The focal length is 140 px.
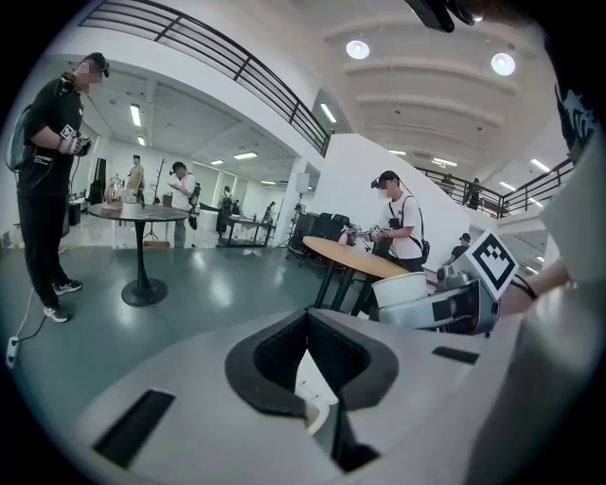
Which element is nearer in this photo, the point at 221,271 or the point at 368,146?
the point at 221,271

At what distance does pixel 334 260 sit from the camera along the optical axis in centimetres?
82.0

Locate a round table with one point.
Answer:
[142, 247]

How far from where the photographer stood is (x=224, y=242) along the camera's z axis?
2.56 meters

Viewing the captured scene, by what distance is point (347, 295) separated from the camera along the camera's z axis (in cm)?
199.6

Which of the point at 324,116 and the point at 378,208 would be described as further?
the point at 324,116

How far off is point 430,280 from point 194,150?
8020 millimetres

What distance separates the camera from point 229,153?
413.1cm

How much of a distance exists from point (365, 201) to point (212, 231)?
449.8 cm

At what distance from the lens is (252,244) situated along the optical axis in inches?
115.91

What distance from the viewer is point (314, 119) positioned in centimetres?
308.4

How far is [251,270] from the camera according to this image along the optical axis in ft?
6.29

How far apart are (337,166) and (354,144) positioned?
30.25 inches

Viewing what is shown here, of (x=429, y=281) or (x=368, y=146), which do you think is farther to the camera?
(x=368, y=146)

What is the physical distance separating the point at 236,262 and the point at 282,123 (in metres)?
2.73

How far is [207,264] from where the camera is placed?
166.5cm

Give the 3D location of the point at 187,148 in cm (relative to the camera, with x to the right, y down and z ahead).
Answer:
(-428.4, -339.8, 381.1)

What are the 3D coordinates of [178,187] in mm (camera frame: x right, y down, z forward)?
(-1982, -848, 1751)
